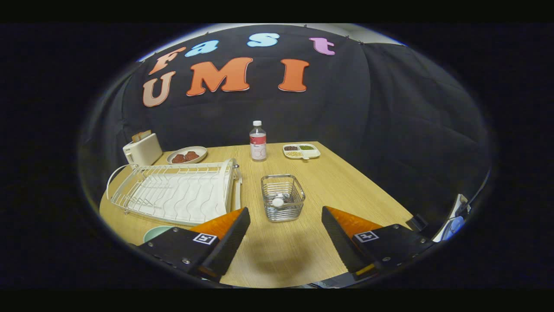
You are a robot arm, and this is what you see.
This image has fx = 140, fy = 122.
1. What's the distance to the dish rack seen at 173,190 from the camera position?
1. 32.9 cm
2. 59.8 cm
1.
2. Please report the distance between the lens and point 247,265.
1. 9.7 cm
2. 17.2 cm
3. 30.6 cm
2.
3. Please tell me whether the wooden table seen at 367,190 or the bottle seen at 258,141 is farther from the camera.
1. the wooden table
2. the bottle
2.
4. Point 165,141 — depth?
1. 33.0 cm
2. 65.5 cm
2.
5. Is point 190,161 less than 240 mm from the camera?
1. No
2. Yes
1.
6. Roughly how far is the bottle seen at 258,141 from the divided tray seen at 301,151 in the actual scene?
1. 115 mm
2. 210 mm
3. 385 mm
2.
